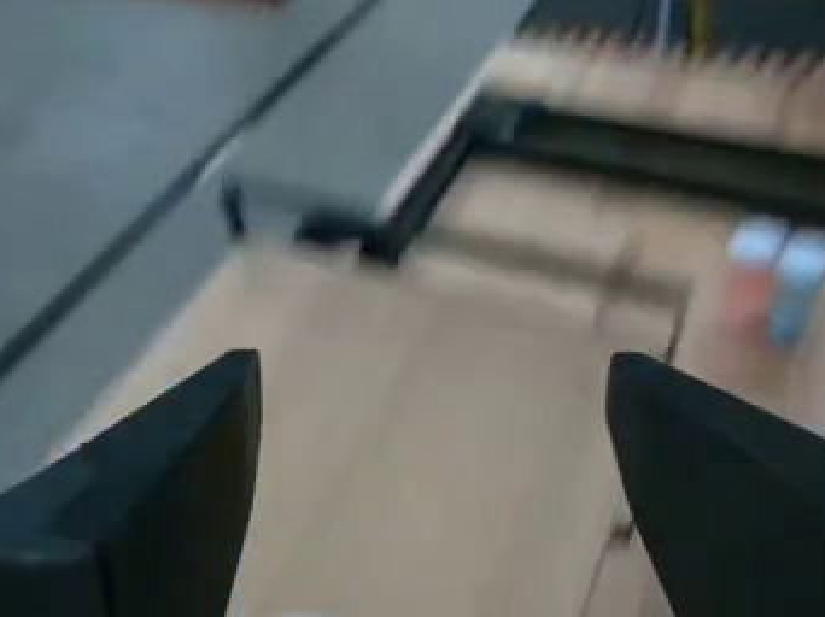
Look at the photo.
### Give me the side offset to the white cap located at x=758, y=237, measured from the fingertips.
21.4 cm to the right or so.

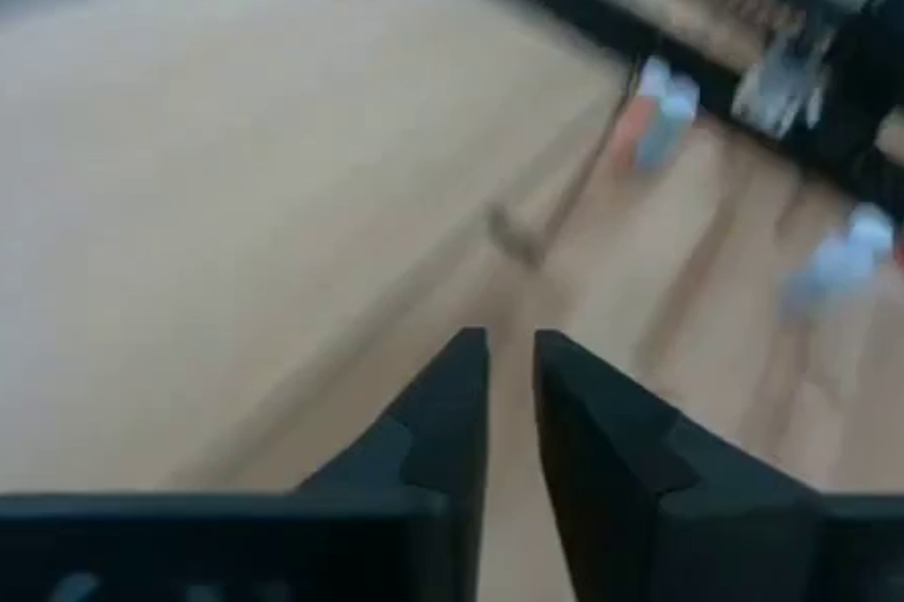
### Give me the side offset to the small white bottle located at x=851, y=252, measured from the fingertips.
24.0 cm to the right or so.

